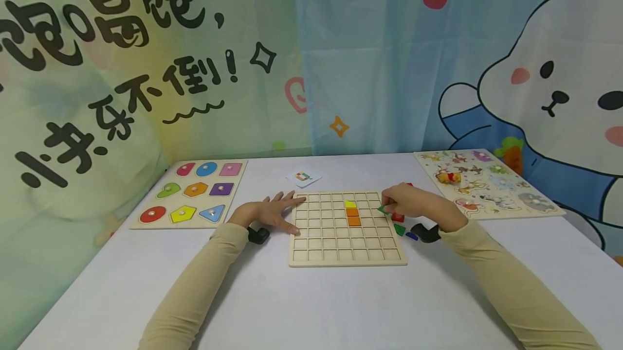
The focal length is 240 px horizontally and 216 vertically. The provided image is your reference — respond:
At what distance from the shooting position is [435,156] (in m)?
0.713

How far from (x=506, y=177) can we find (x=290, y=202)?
562mm

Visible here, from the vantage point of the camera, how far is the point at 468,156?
0.703m

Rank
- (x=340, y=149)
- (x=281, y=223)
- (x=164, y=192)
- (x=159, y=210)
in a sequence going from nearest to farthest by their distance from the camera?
(x=281, y=223)
(x=159, y=210)
(x=164, y=192)
(x=340, y=149)

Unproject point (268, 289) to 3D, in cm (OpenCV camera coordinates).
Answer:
(-6.0, 22.1, 41.8)

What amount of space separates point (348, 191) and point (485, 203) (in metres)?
0.313

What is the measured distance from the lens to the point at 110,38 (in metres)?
0.500

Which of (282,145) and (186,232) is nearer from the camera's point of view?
(186,232)

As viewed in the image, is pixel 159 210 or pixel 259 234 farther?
pixel 159 210

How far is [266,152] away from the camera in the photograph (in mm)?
796

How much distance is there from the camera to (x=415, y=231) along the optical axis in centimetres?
44.0

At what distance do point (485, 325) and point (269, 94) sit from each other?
2.318 ft

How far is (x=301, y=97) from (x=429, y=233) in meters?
0.506

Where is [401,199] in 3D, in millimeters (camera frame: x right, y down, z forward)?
(182, 50, 443)

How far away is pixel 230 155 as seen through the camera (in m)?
0.803

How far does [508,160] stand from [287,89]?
0.673 metres

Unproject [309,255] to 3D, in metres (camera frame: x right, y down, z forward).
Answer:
(0.012, 0.176, 0.470)

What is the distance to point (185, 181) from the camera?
0.676m

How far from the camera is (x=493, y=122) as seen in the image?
2.196 feet

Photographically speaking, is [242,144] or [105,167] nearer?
[105,167]

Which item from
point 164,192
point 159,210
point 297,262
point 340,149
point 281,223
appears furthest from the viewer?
point 340,149

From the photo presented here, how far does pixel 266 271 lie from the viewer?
1.468 feet

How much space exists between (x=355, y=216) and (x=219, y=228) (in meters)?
0.290
